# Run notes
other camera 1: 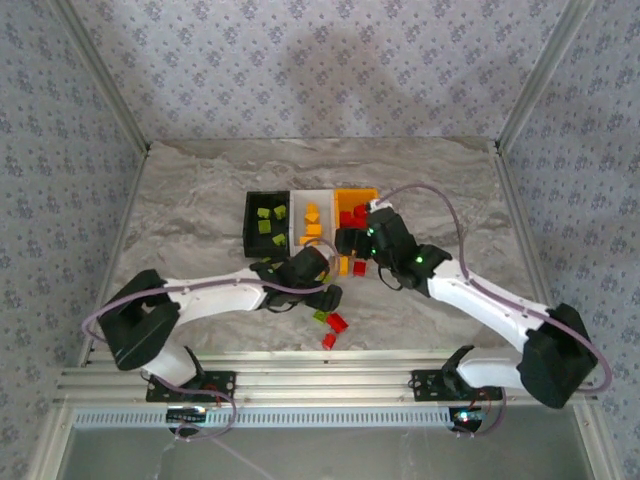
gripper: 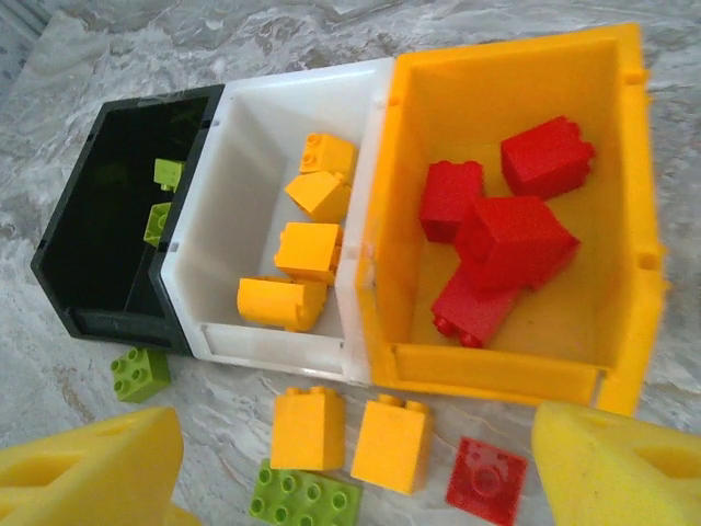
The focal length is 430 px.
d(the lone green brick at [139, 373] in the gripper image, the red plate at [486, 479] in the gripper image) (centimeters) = 23.5
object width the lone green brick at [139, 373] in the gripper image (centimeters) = 3.9
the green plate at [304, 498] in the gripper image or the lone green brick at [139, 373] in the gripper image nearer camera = green plate
